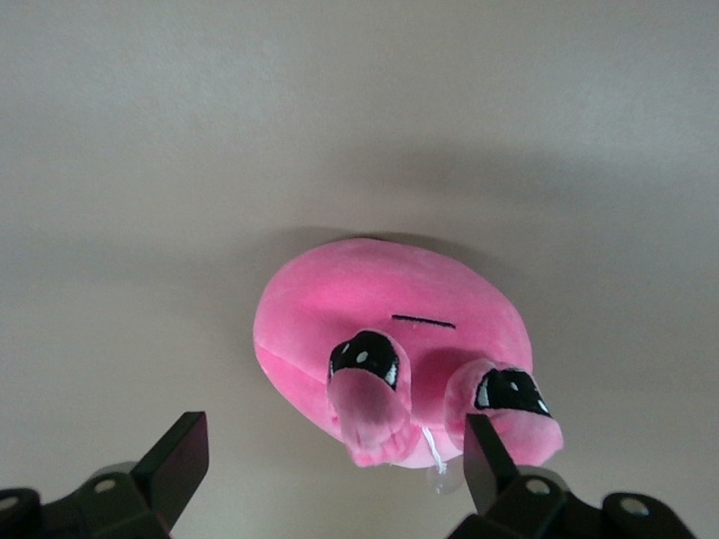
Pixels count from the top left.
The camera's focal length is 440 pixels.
Is the bright pink toy right of the gripper or left of it?
right
What is the remaining forward travel for the fingers to reach the bright pink toy? Measure in millimeters.
55 mm
how far up or down should you move the gripper, in its own frame, to line up on the bright pink toy? Measure in millimeters.
up: 26 mm
